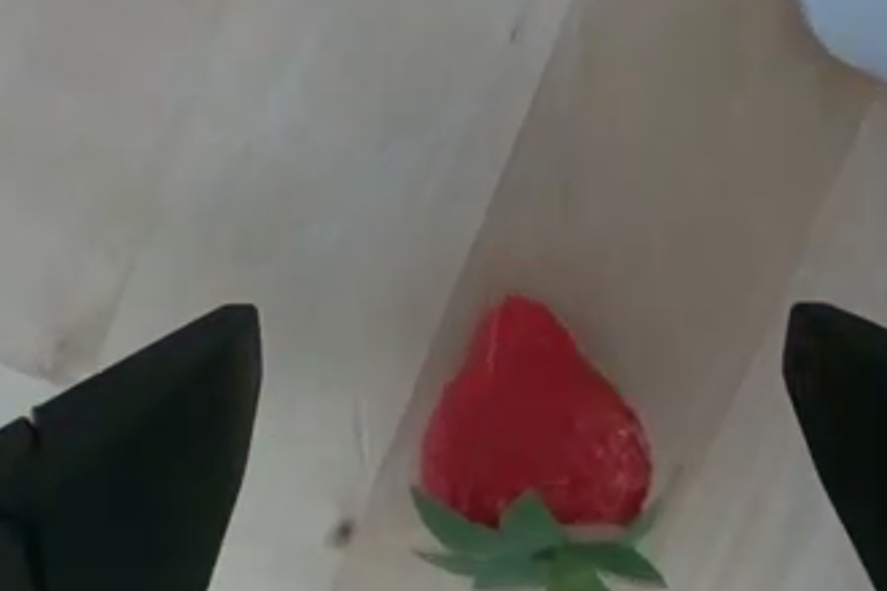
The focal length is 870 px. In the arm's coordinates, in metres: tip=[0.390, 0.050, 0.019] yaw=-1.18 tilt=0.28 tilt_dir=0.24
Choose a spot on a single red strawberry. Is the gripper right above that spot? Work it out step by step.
Single red strawberry: at (530, 420)
Spot straight below the gripper: (522, 327)
Error right in the image ≈ 0.000 m
Error up in the image ≈ -0.011 m
Image right, in the arm's axes = (cos(yaw), sin(yaw)) = (cos(-1.18), sin(-1.18)) = (0.381, -0.925)
Image up, in the arm's axes = (-sin(yaw), cos(yaw)) = (0.925, 0.381)
Move = error right * image right + error up * image up = 0.000 * (0.381, -0.925) + (-0.011) * (0.925, 0.381) = (-0.010, -0.004) m
New position = tip + move = (0.390, 0.050) + (-0.010, -0.004) = (0.380, 0.046) m
Distance to move = sqrt((-0.010)^2 + (-0.004)^2) = 0.011 m
Lined up (within 0.02 m)? 0.011 < 0.02, so yes
